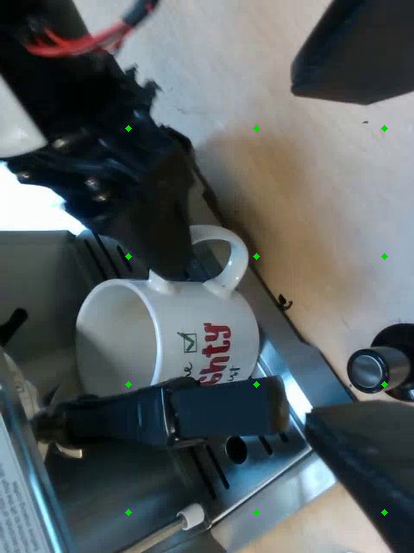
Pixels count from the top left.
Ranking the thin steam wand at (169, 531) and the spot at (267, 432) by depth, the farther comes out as the thin steam wand at (169, 531).
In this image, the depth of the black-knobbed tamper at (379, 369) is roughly 28.7 centimeters.
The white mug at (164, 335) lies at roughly 28.5 centimeters from the camera.
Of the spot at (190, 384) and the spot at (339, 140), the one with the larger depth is the spot at (339, 140).
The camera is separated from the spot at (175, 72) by 50.5 centimeters.
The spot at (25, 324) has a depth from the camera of 40.2 centimeters.
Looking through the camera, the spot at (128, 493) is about 34.8 centimeters away.
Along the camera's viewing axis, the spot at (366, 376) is 29.1 centimeters out.
